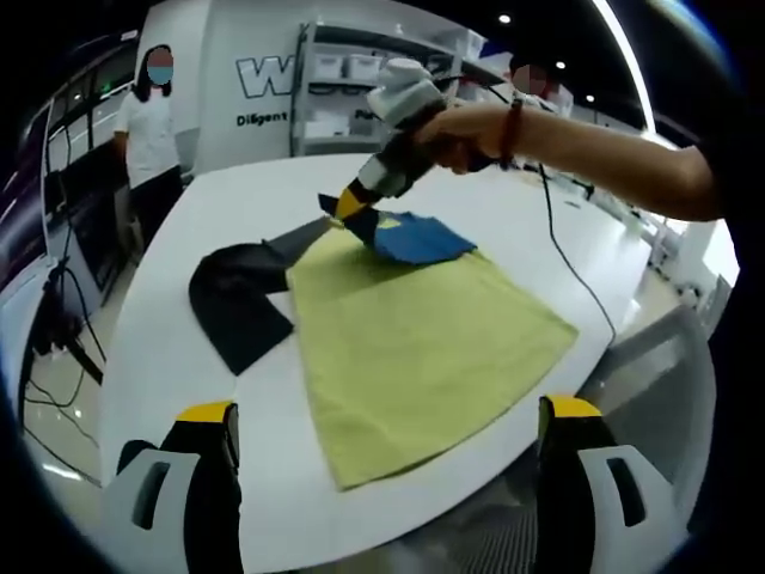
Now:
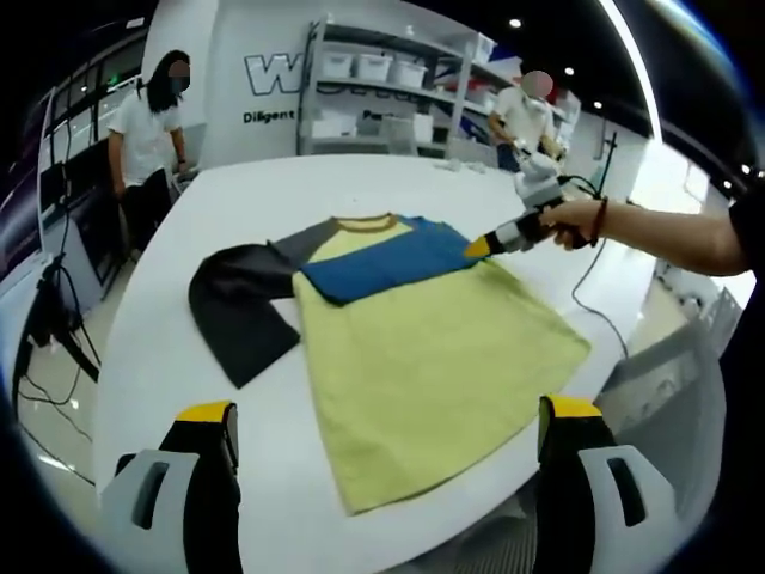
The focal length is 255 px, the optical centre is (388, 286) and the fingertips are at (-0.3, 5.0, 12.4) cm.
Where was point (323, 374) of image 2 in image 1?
[315, 360]
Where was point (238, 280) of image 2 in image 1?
[235, 277]
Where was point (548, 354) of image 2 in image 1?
[534, 339]
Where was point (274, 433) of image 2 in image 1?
[269, 415]
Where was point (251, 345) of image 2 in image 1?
[247, 336]
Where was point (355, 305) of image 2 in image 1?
[346, 296]
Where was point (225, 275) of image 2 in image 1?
[223, 273]
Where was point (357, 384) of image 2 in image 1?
[348, 368]
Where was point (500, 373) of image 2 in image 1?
[485, 356]
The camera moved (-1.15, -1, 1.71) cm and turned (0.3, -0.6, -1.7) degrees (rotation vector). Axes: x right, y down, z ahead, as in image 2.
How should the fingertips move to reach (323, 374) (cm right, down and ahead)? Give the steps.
Match in image 1: (315, 360)
Lens distortion: too large to triangulate
Depth by eye ~ 22.0 cm
Right of the camera ~ -6.0 cm
Down from the camera ~ 8.2 cm
Offset = (right, down, depth) - fingertips = (-6.0, 8.2, 22.0) - (-0.3, 5.0, 12.4) = (-5.7, 3.2, 9.6) cm
Between the fingers? no
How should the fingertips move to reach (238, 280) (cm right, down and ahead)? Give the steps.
Match in image 1: (235, 277)
Lens distortion: too large to triangulate
Depth by eye ~ 28.1 cm
Right of the camera ~ -18.9 cm
Down from the camera ~ -0.8 cm
Offset = (right, down, depth) - fingertips = (-18.9, -0.8, 28.1) - (-0.3, 5.0, 12.4) = (-18.6, -5.8, 15.7) cm
Between the fingers? no
